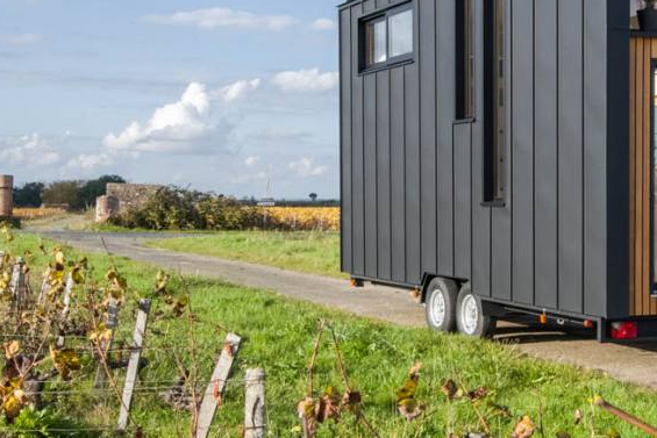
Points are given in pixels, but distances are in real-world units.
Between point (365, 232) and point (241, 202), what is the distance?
83.2ft

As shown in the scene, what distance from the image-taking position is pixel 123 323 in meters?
11.0

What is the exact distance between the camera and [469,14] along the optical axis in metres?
10.4

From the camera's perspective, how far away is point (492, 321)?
10.2 m

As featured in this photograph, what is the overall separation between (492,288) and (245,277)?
7990 millimetres

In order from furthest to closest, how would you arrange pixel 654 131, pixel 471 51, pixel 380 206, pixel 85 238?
1. pixel 85 238
2. pixel 380 206
3. pixel 471 51
4. pixel 654 131

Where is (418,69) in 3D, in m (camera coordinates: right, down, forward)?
(0.93, -1.56, 11.23)

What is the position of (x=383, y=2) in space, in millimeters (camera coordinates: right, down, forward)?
(614, -2435, 12120)

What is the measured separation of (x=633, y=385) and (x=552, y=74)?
271 cm

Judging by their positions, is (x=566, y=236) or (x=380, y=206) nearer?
(x=566, y=236)

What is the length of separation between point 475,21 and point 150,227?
2714 cm

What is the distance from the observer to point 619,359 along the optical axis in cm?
917

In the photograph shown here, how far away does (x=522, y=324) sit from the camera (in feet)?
36.1

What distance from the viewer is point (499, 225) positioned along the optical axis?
9.83 meters

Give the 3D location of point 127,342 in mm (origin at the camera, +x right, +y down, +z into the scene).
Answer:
(-1579, 966, 8876)

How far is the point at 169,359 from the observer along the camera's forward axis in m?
8.78

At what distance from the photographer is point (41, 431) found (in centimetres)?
655

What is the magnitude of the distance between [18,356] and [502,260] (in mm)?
5867

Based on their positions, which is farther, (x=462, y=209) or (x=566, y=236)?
(x=462, y=209)

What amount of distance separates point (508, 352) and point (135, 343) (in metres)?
3.26

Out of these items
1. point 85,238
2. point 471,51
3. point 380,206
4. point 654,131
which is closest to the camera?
point 654,131

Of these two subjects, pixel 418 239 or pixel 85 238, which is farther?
pixel 85 238

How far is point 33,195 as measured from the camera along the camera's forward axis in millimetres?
50773
